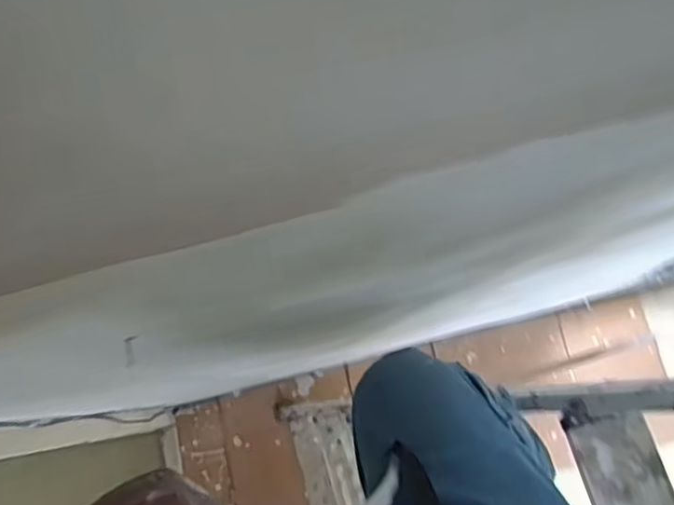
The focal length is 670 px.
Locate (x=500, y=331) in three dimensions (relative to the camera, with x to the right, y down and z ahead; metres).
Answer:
(0.497, 0.227, 2.061)

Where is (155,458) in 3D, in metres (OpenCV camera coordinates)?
(-0.521, 0.581, 2.049)

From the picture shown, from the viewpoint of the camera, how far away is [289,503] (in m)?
2.057

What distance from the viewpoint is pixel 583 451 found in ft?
2.428

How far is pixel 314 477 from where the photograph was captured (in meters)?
1.763

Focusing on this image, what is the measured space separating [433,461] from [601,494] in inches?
8.52

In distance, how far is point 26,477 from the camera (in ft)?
6.139

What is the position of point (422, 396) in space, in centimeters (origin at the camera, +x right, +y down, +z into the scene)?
(9.0, 14.4, 71.4)

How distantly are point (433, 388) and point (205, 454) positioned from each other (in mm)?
1464

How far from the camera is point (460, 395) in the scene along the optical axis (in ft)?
2.339

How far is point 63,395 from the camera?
1406 mm

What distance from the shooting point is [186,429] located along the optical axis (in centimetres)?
205.8

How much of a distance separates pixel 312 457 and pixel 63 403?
2.039ft

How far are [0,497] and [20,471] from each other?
6.8cm

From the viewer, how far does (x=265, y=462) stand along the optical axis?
2064 millimetres

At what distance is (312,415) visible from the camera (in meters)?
1.719
